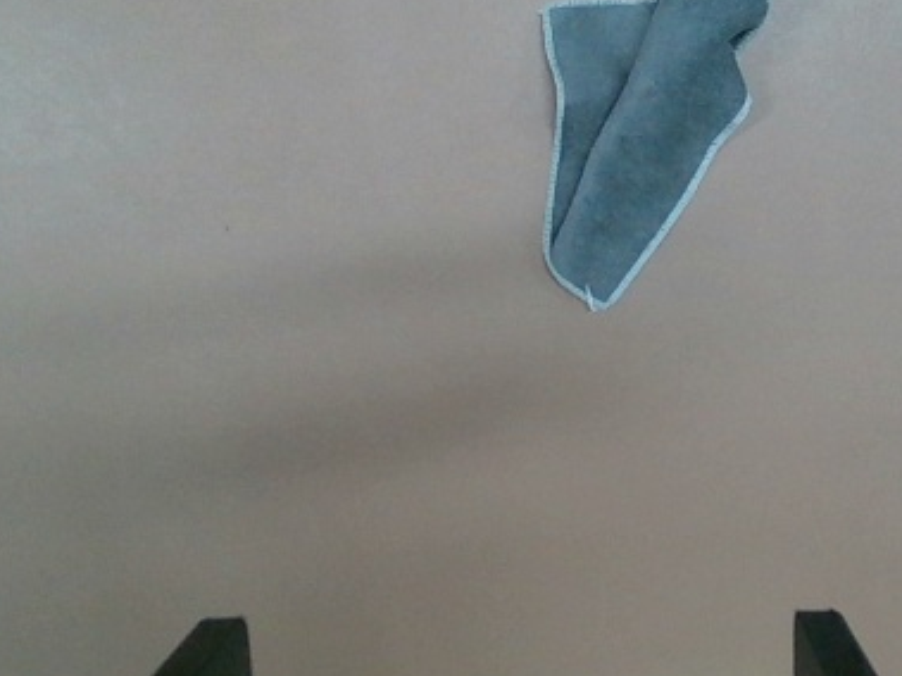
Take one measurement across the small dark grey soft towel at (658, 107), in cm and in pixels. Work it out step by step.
True size ≈ 12.4 cm
Edges: (558, 109), (749, 107)
Size in the image = √((749 - 558)² + (109 - 107)²) = 191 px
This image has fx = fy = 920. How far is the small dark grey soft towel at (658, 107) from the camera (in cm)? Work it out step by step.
Distance = focal length · true size / size in the image = 920 · 12.4 / 191 = 59.7 cm
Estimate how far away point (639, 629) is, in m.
0.689
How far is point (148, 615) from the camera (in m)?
0.693
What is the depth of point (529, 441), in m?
0.661
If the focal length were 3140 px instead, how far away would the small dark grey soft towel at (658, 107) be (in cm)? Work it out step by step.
Distance = focal length · true size / size in the image = 3140 · 12.4 / 191 = 203.9 cm
